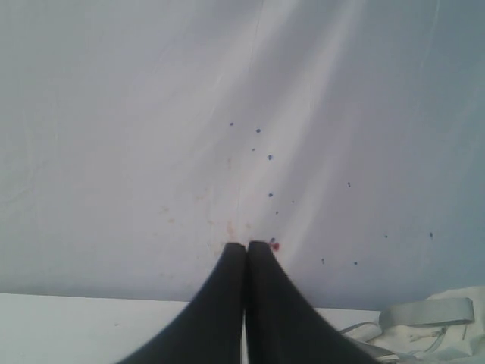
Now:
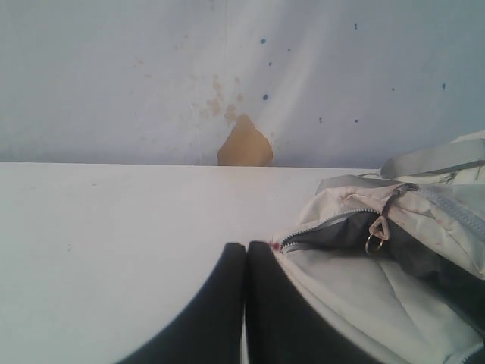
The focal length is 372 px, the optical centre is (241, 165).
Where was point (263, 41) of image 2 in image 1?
[270, 195]
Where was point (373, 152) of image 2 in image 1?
[374, 292]
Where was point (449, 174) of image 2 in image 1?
[440, 329]
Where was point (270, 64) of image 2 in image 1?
[276, 213]
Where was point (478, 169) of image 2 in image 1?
[465, 327]
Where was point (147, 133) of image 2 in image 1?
[166, 269]
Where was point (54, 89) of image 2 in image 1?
[89, 232]
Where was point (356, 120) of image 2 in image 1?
[355, 263]
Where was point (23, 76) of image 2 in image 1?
[65, 221]
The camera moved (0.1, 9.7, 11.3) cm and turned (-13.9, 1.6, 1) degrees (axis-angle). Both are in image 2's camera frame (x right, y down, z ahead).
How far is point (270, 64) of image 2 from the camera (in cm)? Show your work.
Same point in image 1: (276, 213)
Lens distortion: small
Without the rotation = (276, 213) rotated by (13.9, -1.6, -1) degrees = (265, 122)
Parallax in y = 122 - 64 = 58 px
Pixels from centre = 122 - 165 = -43 px
Depth = (focal length · move down - pixels from centre · move ahead) / parallax = (372 · 9.7 - (-43) · 11.3) / 58 = (3608.4 - (-485.9)) / 58 = 4094.3 / 58 = 70.6 cm
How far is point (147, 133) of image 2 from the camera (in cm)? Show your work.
Same point in image 1: (166, 269)
Lens distortion: small
Without the rotation = (166, 269) rotated by (13.9, -1.6, -1) degrees = (159, 178)
Parallax in y = 178 - 133 = 45 px
Pixels from centre = 178 - 165 = 13 px
Depth = (focal length · move down - pixels from centre · move ahead) / parallax = (372 · 9.7 - 13 · 11.3) / 45 = (3608.4 - 146.9) / 45 = 3461.5 / 45 = 76.9 cm
